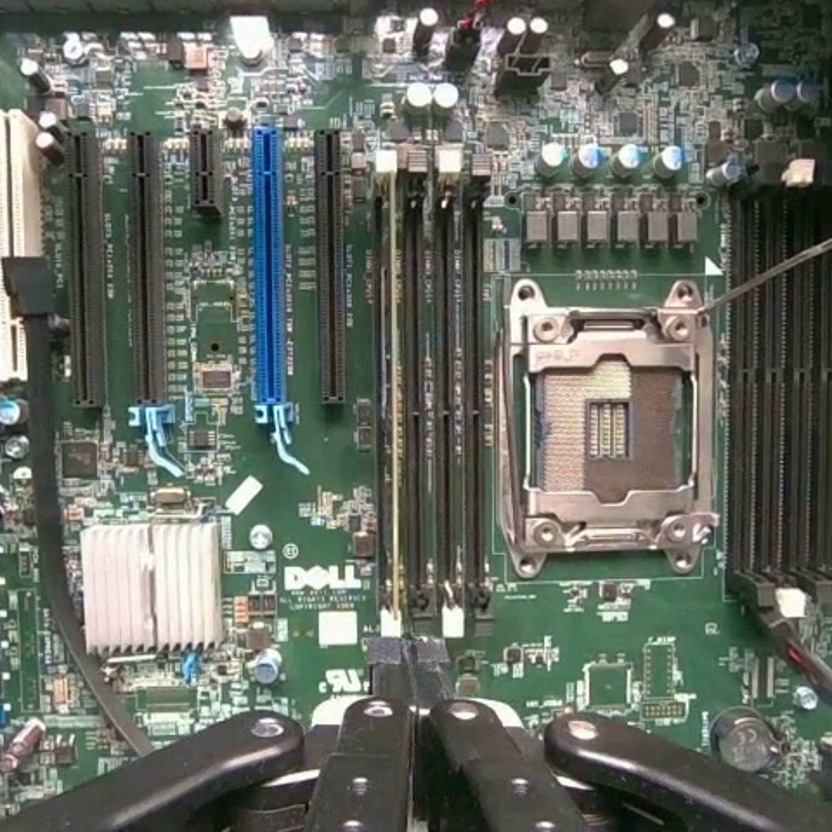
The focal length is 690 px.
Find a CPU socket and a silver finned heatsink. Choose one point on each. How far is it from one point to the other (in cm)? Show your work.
CPU socket: pixel (604, 415), depth ≈ 23.8 cm
Silver finned heatsink: pixel (149, 572), depth ≈ 22.9 cm
Gap in the image plane ≈ 16.5 cm
Depth gap = 23.8 - 22.9 = 0.9 cm
Straight-line distance = √(gap in the image plane² + depth gap²) = √(16.5² + 0.9²) = 16.5 cm
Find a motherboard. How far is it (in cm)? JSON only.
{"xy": [401, 380], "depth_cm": 23.4}
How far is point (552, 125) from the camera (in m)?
0.235
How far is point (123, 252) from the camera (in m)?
0.232
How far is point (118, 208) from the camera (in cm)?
23.1
